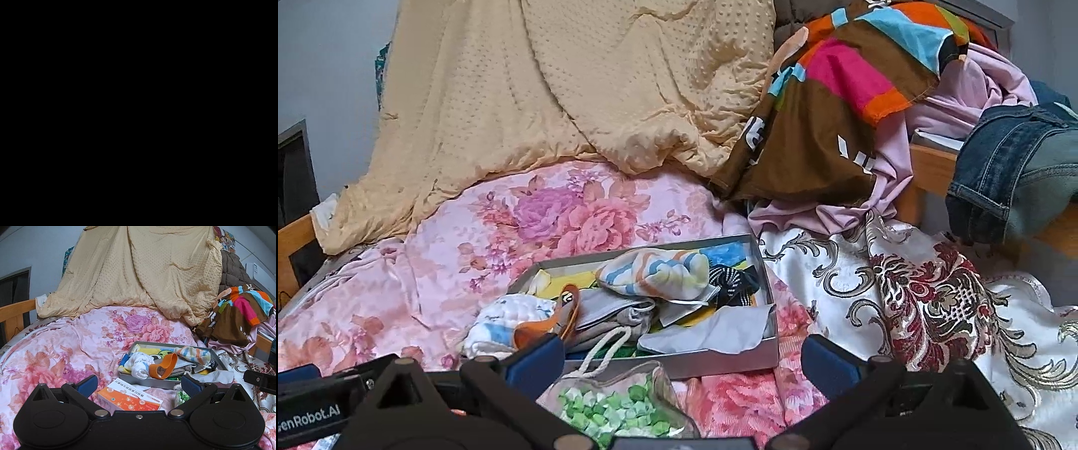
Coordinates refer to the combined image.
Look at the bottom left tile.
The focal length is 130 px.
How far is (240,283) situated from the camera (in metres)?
0.566

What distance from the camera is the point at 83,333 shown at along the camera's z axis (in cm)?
51.4

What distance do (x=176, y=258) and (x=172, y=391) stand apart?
978 millimetres

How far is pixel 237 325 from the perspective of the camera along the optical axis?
44.4 centimetres

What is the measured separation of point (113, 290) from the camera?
71.0cm

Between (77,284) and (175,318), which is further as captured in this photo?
(77,284)

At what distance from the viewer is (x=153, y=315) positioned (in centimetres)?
68.5

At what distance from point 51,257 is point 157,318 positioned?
1248 mm

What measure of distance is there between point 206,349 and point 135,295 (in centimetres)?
47.8

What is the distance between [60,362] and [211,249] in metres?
1.024

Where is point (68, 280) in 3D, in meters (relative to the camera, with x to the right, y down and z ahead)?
(-0.544, -0.493, 0.792)

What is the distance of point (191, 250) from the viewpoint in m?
0.790

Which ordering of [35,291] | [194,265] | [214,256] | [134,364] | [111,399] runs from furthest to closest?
[35,291] > [194,265] > [214,256] > [134,364] > [111,399]

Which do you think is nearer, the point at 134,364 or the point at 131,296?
the point at 134,364

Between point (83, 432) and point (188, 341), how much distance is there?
2.092ft

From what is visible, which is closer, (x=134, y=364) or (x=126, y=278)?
(x=134, y=364)

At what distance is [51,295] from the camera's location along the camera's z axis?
59.8 centimetres

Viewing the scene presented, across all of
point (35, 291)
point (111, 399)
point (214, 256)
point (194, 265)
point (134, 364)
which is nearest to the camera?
point (111, 399)

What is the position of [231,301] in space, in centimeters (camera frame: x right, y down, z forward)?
(46.9, -22.4, 50.4)

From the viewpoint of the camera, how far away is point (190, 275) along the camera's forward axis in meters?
0.784

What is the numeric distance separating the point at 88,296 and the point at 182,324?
1.888ft

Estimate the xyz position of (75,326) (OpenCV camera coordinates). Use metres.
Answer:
(-0.282, -0.081, 0.510)

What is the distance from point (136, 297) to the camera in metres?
0.694
